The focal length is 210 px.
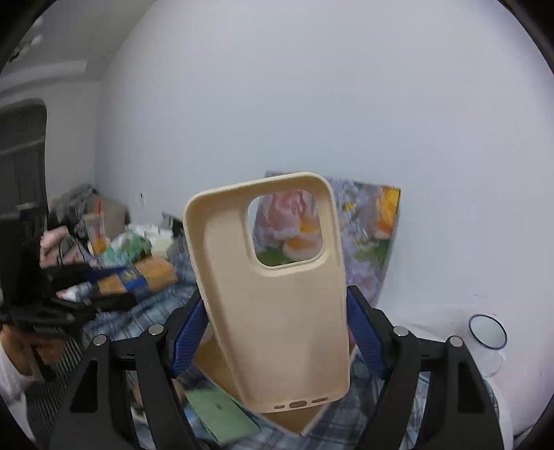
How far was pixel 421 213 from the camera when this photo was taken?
1.110 feet

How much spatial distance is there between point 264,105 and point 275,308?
0.508m

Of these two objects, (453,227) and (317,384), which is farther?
(453,227)

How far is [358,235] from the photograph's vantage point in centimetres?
35.5

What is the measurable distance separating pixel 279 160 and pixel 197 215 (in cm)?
42.2

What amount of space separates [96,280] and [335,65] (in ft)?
1.830

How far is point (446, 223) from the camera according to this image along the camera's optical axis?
0.311 m

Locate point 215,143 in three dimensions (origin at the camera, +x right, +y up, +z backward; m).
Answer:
(-0.181, 0.266, -0.587)

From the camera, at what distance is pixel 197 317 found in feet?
0.292

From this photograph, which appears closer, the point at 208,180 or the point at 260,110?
the point at 260,110

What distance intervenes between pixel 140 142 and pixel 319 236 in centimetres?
106.7

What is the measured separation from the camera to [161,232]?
2.067 feet

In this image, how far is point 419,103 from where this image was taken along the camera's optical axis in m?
0.280

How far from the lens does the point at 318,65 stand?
36.4 centimetres

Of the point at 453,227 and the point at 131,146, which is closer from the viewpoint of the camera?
the point at 453,227

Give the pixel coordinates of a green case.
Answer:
(222, 415)

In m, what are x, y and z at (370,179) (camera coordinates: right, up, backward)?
(0.186, 0.101, -0.382)

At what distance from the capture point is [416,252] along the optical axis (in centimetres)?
36.0
